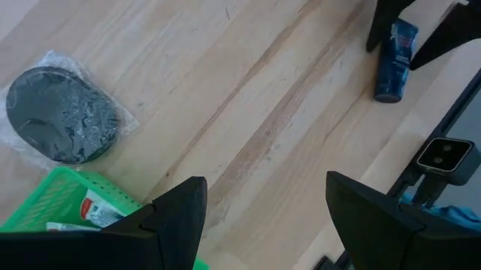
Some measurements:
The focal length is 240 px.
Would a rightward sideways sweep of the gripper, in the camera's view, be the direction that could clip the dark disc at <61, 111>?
No.
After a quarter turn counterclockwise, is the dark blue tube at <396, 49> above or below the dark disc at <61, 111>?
Above.
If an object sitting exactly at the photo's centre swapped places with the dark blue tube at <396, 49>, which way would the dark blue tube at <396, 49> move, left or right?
Left.
